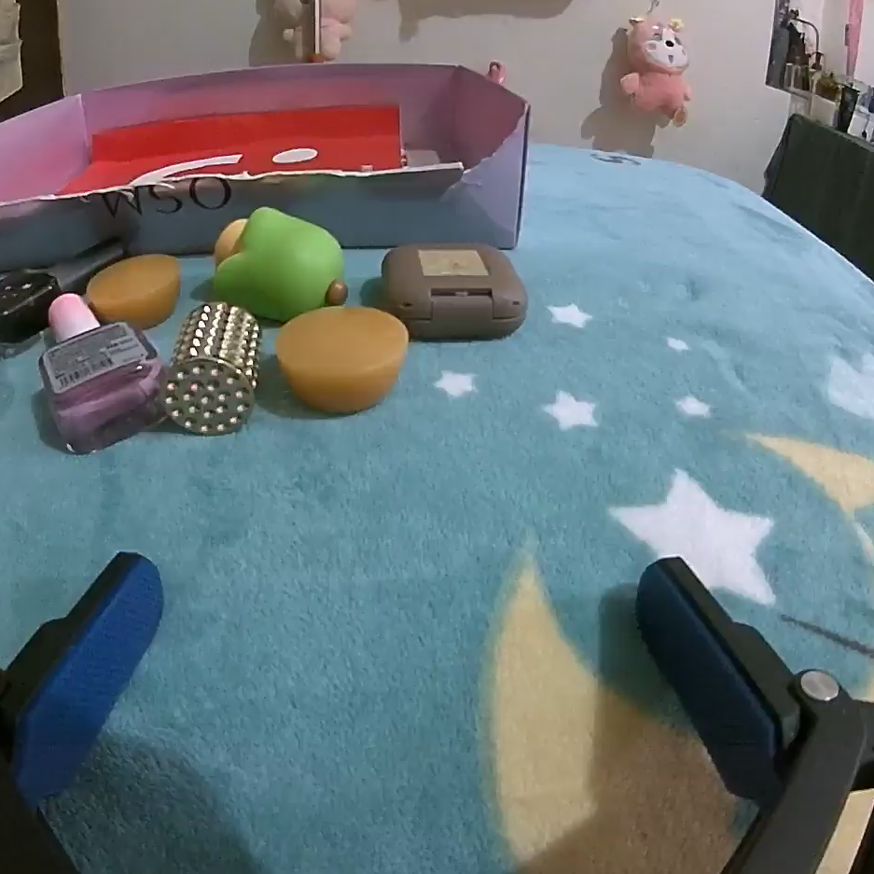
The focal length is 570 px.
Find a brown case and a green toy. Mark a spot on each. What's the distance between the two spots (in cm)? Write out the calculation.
Brown case: at (455, 295), depth ≈ 18.1 cm
Green toy: at (283, 262), depth ≈ 18.2 cm
Difference across the image ≈ 5.7 cm
Depth difference = 18.2 − 18.1 = 0.1 cm
Straight-line distance = √(difference across the image² + depth difference²) = √(5.7² + 0.1²) = 5.7 cm
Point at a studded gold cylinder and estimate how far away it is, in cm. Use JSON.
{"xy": [213, 374], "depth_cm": 14.0}
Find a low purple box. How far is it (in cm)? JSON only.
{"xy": [337, 193], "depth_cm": 22.3}
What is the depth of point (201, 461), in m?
0.141
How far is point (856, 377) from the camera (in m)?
0.176
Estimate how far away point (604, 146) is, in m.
1.184
